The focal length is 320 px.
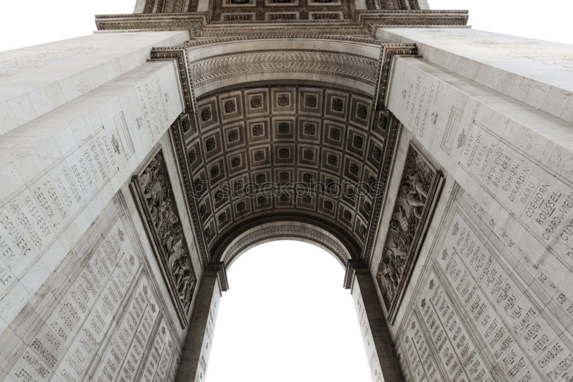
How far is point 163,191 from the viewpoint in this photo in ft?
34.6

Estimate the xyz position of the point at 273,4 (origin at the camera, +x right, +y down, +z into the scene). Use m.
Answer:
(-0.63, -8.67, 15.09)

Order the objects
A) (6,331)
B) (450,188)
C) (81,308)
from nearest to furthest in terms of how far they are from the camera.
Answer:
(6,331)
(81,308)
(450,188)

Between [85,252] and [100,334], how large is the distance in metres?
1.95

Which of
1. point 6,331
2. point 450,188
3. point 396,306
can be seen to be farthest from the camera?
point 396,306

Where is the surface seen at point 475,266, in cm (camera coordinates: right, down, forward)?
(422, 168, 725)

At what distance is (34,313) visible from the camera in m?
5.64

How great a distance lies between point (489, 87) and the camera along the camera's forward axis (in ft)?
21.6

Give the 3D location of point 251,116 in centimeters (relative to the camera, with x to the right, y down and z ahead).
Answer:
(-153, -328, 1434)

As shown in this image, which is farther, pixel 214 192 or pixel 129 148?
pixel 214 192

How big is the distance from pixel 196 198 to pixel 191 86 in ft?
16.0

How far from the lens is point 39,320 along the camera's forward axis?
573cm

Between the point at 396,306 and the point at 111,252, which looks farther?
the point at 396,306

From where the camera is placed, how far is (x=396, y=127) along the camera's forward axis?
11.2 metres

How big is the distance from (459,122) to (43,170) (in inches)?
288

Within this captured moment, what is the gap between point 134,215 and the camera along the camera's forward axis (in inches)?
347

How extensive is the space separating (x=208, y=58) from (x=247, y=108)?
9.53 feet

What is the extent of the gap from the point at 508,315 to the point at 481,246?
143 centimetres

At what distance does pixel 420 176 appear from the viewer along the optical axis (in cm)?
984

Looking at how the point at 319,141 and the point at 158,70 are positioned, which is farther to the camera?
the point at 319,141

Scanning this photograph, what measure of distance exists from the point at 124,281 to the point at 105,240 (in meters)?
1.41

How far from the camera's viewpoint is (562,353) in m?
5.07

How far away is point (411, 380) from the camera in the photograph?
10102 millimetres
